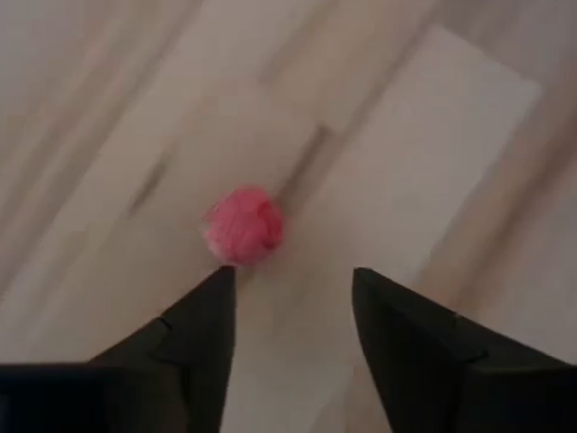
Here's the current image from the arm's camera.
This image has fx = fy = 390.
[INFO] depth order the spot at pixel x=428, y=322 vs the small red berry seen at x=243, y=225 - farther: The small red berry seen at x=243, y=225
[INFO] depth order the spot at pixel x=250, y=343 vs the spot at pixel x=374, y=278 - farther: The spot at pixel x=250, y=343
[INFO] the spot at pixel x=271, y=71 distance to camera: 136 millimetres
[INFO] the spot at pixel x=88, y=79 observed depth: 135 millimetres
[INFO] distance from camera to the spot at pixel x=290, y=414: 129 millimetres
